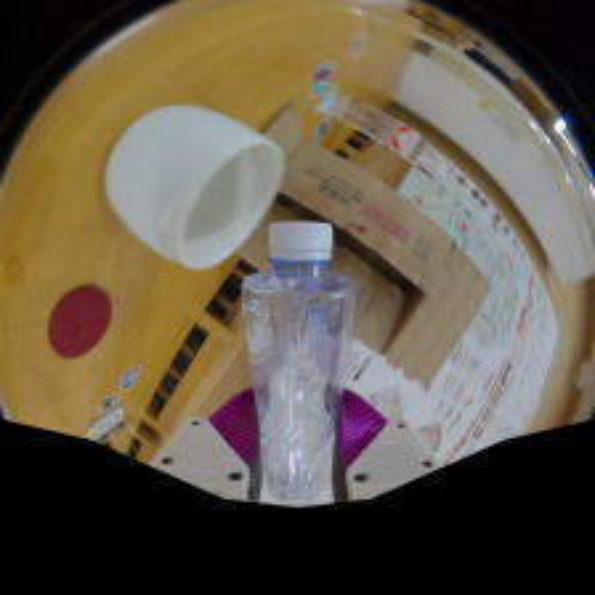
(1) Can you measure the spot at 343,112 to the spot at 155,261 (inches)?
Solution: 15.9 inches
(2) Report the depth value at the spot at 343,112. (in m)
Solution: 0.323 meters
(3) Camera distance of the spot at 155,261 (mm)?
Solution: 225 millimeters
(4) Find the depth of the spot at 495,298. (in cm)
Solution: 51.9 centimeters
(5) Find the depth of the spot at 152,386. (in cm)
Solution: 40.8 centimeters
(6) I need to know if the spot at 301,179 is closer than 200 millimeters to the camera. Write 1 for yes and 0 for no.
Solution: 0
